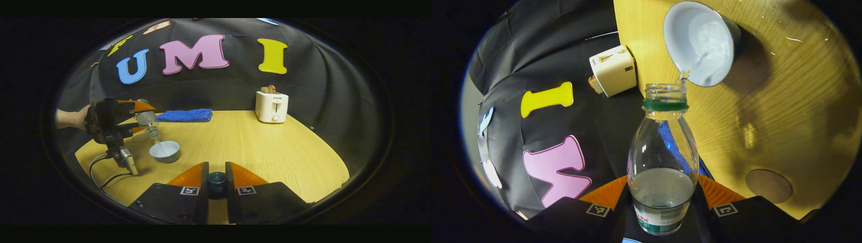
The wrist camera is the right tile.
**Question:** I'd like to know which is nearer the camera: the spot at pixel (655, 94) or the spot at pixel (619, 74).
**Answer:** spot at pixel (655, 94)

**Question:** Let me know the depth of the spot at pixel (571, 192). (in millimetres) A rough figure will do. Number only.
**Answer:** 347

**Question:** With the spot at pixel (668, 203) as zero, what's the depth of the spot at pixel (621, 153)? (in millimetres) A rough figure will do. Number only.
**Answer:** 362

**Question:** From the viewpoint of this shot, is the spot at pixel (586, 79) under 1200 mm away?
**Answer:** Yes

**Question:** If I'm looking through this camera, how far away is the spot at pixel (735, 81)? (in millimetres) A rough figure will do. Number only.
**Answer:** 116

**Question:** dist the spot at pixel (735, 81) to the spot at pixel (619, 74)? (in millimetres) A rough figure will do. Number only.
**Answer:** 411

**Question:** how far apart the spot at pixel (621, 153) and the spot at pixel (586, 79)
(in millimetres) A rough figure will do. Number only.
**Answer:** 427

